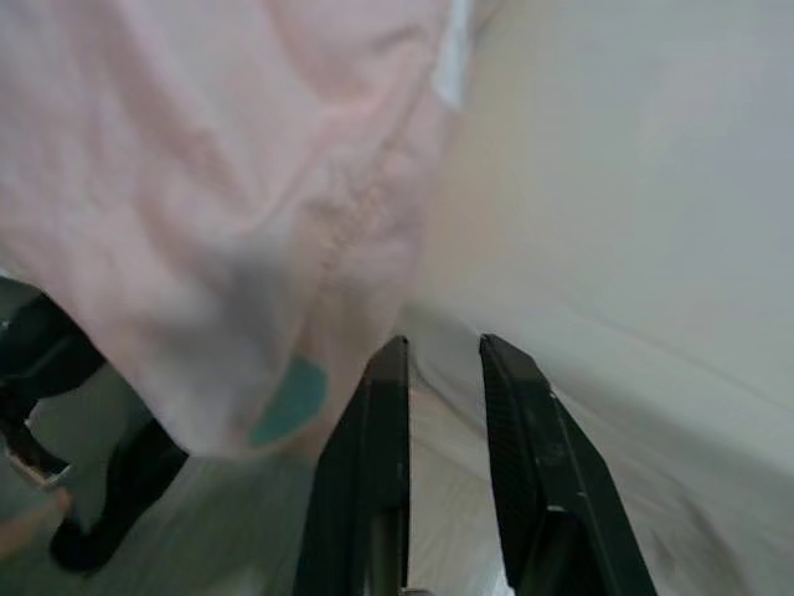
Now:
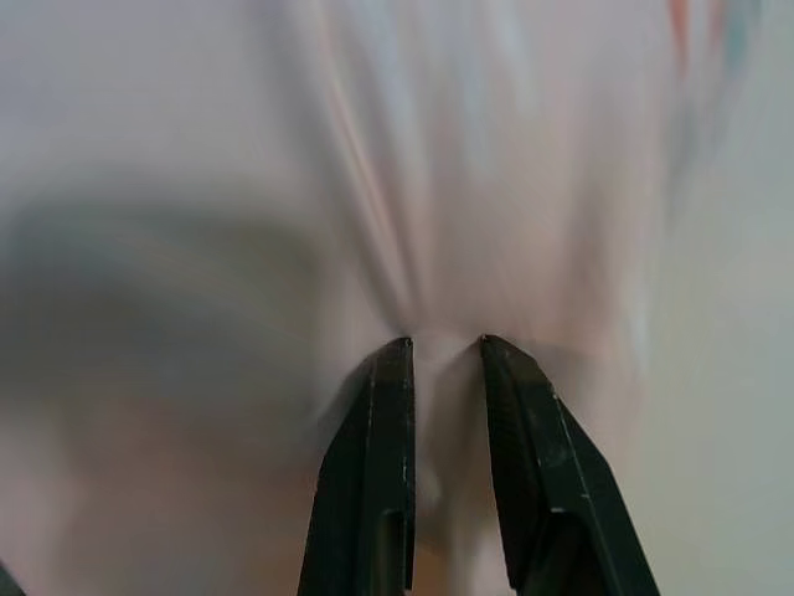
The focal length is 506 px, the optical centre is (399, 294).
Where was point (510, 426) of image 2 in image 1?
on the gripper
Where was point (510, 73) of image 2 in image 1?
out of view
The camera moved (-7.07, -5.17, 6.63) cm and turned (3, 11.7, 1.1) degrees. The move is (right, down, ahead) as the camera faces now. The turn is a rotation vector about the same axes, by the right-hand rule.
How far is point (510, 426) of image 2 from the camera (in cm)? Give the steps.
Same point in image 1: it moves with the camera, so can't triangulate
Estimated depth ≈ 8.1 cm
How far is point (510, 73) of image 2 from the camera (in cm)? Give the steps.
Same point in image 1: out of view, so can't triangulate
Estimated depth ≈ 9.1 cm
